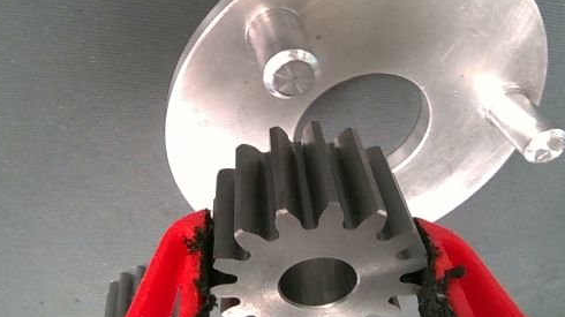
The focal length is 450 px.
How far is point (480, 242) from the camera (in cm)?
22.7
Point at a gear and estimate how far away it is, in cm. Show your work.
Location: (318, 239)
Edge pixels: (215, 230), (418, 235)
Span in pixels = sqrt((418 - 215)^2 + (235 - 230)^2) = 203 px
Actual span: about 3.7 cm
Distance from the camera = focal length * actual span / span in pixels = 450 * 3.7 / 203 = 8.2 cm
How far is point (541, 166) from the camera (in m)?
0.198
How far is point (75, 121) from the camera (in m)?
0.144
